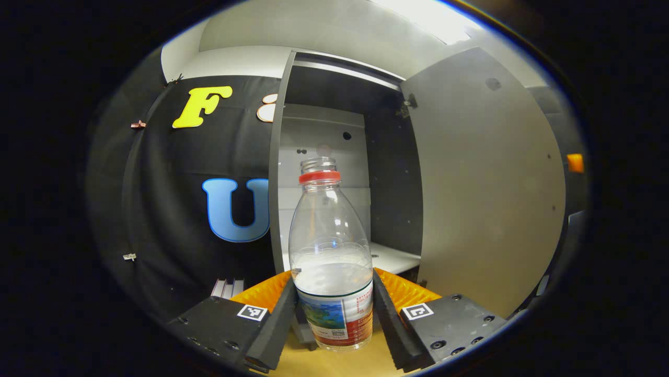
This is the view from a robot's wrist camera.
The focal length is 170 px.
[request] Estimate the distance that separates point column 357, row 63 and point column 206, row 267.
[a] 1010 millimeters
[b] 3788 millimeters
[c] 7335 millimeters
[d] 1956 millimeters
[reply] [a]
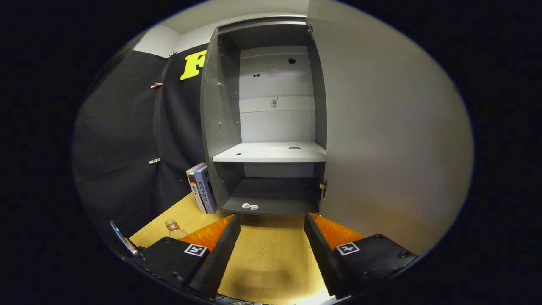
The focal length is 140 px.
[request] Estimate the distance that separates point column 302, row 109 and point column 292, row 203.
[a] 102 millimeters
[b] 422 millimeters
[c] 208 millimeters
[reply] [b]
